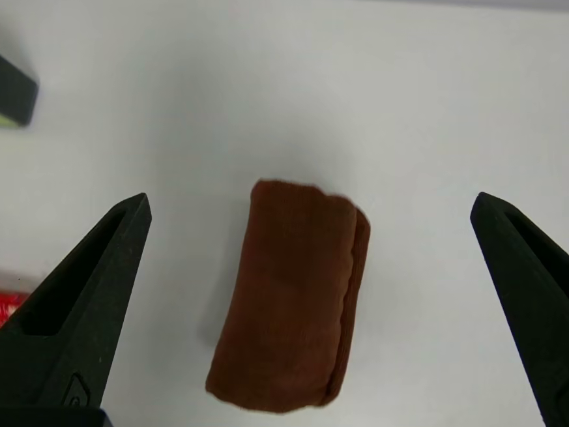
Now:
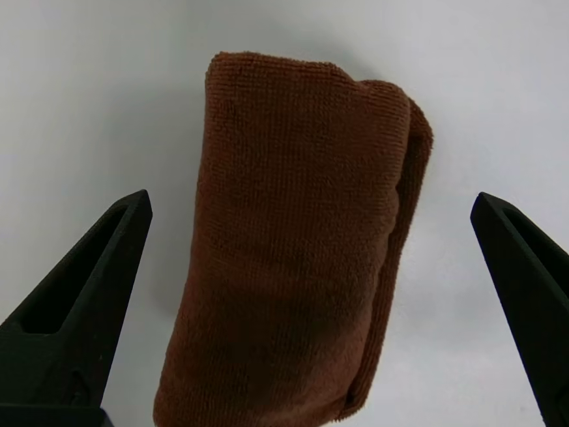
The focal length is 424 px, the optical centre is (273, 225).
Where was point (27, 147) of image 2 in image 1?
hidden
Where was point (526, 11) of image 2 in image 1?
[428, 168]
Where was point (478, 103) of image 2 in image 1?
[406, 216]
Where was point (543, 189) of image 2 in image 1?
[451, 268]
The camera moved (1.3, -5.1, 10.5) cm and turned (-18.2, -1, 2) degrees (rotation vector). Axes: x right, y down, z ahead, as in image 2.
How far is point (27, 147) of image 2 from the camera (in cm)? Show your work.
In image 1: hidden, so can't triangulate
Depth by eye ~ 17.8 cm
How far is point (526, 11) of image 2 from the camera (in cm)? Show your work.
In image 1: (428, 168)
Lens distortion: small
Corrected for the turn = (428, 168) rotated by (18.2, 1, -2) degrees = (448, 12)
Parallax in x = 448 - 526 = -78 px
Pixels from centre = 448 - 273 = 175 px
Depth = (focal length * move right - pixels from centre * move ahead) / parallax = (424 * 1.3 - 175 * 10.5) / (-78) = (551.2 - 1837.5) / (-78) = -1286.3 / (-78) = 16.5 cm
